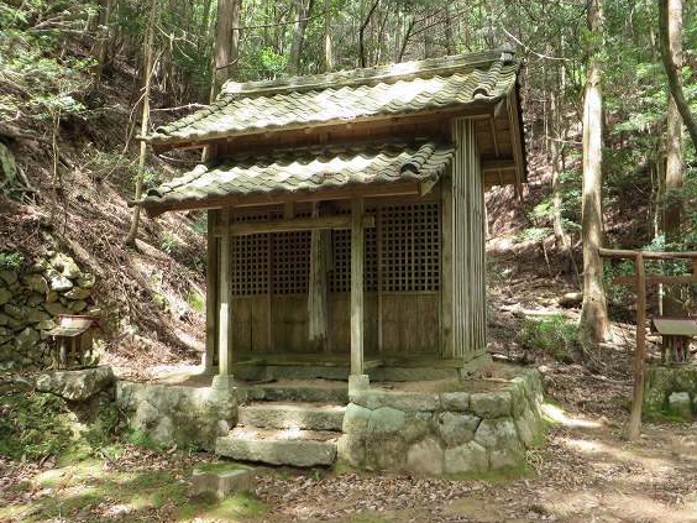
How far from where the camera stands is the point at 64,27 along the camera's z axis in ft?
36.5

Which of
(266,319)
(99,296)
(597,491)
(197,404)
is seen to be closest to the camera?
(597,491)

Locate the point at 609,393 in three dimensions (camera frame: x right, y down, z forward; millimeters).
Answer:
(5431, 2750, 10888)

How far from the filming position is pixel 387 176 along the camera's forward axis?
6.38 m

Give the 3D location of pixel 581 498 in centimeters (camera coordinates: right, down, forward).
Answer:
(251, 256, 563)

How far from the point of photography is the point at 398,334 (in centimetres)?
794

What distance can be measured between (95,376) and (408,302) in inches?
183

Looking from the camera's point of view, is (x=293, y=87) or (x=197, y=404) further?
(x=293, y=87)

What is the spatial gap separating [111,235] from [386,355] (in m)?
7.72

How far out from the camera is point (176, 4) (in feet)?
59.8

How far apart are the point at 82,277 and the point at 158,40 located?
11.5m

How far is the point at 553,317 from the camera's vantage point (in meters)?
16.5

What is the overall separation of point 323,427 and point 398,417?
105 centimetres

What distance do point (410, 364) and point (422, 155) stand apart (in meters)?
3.01

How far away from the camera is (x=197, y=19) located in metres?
22.2

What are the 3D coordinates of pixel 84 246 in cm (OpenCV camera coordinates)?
(-544, -30, 1097)

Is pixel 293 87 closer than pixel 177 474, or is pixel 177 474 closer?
pixel 177 474

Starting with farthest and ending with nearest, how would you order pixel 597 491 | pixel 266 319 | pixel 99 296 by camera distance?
pixel 99 296, pixel 266 319, pixel 597 491

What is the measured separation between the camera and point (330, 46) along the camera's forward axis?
71.0 ft

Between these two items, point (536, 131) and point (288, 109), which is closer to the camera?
point (288, 109)

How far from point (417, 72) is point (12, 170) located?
7718 millimetres

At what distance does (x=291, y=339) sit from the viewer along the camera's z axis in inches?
335

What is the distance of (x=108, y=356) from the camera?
10156mm
